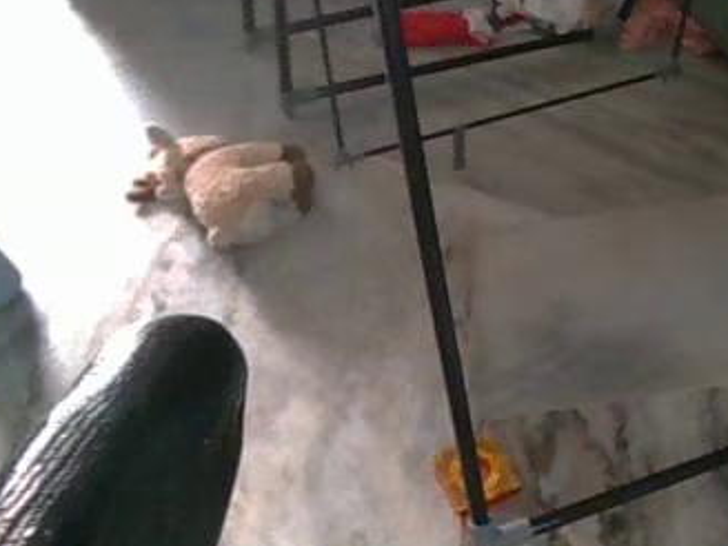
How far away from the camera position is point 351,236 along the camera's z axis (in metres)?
1.145

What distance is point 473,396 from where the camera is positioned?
38.03 inches

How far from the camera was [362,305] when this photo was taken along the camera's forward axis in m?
1.068

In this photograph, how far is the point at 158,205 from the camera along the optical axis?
1.214 m

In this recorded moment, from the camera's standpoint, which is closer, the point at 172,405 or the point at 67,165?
the point at 172,405

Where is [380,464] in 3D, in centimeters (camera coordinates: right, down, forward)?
(1.8, 19.6, 91.9)

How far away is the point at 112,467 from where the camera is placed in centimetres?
7.3

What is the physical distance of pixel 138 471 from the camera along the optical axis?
7.5 cm

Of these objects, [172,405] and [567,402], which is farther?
[567,402]

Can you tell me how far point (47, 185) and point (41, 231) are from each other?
0.300ft

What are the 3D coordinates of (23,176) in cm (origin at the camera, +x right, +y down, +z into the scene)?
(-44.7, -12.7, 127.0)

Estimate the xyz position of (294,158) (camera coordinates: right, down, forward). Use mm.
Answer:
(-85, -143, 1168)

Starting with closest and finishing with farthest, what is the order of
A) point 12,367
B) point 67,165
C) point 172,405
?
1. point 172,405
2. point 12,367
3. point 67,165

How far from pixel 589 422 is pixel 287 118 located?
0.636 metres

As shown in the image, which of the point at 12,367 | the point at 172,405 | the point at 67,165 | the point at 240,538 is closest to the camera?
the point at 172,405

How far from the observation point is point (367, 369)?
1003mm

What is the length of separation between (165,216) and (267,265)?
166 mm

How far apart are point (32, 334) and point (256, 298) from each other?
252mm

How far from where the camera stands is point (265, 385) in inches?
39.39

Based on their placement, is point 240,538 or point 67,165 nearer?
point 240,538

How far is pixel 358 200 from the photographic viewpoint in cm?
118.8

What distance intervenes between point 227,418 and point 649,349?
954 millimetres

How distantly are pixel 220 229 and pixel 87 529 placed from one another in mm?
1060
